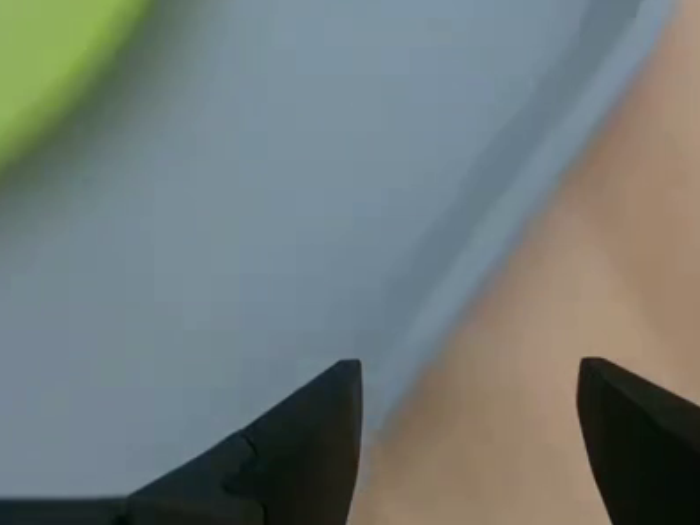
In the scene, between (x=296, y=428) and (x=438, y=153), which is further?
(x=438, y=153)

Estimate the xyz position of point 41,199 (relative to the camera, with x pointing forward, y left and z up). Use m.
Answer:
(0.177, 0.089, 0.018)

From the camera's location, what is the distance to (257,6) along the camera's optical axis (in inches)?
7.31

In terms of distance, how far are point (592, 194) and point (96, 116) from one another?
15.4 cm

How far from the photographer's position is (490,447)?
6.44 inches

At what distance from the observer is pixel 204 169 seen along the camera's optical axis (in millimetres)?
177

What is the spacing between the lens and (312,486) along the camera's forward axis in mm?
73

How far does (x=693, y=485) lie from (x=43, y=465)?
164mm

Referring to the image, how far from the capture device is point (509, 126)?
0.583 ft

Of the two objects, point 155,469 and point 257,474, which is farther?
point 155,469

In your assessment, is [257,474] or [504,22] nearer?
[257,474]

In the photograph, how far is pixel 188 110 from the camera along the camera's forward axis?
180 millimetres

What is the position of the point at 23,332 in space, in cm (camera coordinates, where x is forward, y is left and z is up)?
(17.2, 9.2, -2.0)

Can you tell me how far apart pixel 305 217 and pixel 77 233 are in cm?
6.6

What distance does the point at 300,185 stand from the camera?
176 mm

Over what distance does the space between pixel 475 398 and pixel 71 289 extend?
121 millimetres

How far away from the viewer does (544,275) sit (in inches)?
6.75

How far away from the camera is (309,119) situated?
179mm

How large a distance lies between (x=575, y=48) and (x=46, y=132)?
0.543ft

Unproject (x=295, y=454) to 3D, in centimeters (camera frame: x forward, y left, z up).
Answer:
(6.8, 0.6, -2.3)

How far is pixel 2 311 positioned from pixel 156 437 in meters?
0.057
